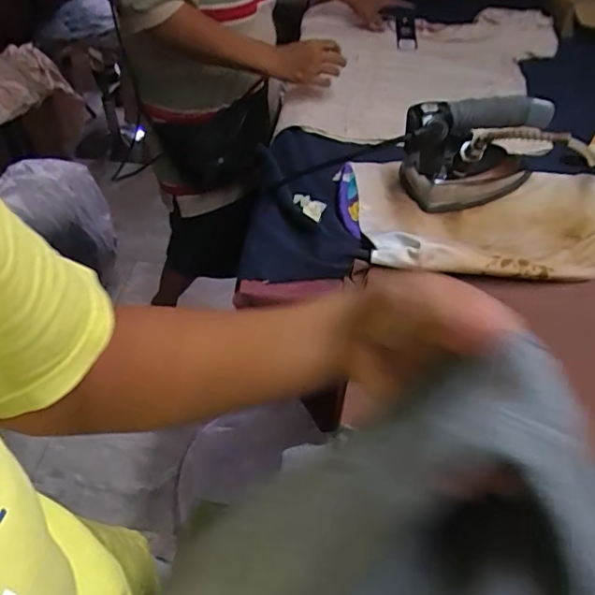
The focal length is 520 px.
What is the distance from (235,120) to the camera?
1117 mm

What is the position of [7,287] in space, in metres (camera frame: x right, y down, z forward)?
(-0.122, -0.004, 0.222)

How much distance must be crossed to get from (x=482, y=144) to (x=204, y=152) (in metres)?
0.61

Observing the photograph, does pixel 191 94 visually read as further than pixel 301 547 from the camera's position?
Yes

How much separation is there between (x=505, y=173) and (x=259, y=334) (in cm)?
62.7

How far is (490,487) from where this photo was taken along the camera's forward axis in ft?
0.54

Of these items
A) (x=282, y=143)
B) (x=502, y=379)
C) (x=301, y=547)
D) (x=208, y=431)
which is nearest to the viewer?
(x=502, y=379)

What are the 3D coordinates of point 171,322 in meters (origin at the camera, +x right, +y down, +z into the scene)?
(-0.080, 0.016, 0.333)

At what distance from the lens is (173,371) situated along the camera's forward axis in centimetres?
32.3

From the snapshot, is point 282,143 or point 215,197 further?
point 215,197

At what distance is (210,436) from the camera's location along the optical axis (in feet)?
4.20

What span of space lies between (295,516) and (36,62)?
228.3 centimetres

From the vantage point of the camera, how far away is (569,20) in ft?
3.82

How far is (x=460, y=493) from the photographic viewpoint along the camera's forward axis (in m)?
0.17

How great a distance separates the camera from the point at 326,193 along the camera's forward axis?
79.5 centimetres

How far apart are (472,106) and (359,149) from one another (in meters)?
0.20

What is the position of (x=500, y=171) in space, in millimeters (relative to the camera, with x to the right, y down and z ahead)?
(304, -189, 788)

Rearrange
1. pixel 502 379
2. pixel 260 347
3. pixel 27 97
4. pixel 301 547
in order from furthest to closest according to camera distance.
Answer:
pixel 27 97 → pixel 260 347 → pixel 301 547 → pixel 502 379

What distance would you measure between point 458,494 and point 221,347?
17.9 centimetres

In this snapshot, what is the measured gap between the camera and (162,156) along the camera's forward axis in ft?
3.84

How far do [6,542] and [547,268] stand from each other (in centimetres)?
62.4

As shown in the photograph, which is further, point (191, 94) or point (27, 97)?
point (27, 97)

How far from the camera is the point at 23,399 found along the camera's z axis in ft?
0.88
